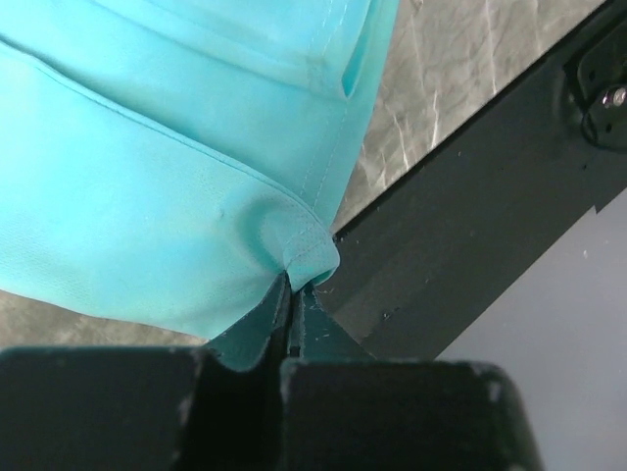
Operator: Taking 7.2 cm as the threshold, is pixel <25, 289> beyond it from the camera?
Robot: yes
Operator: Taking 29 cm as the threshold, is pixel <32, 67> beyond it from the camera?
Robot: no
Operator: Taking 10 cm as the threshold, is the cloth at <176, 186> beyond it from the camera?
Robot: yes
Operator: Taking 11 cm as the threshold, is pixel <83, 61> beyond it from the camera?
Robot: yes
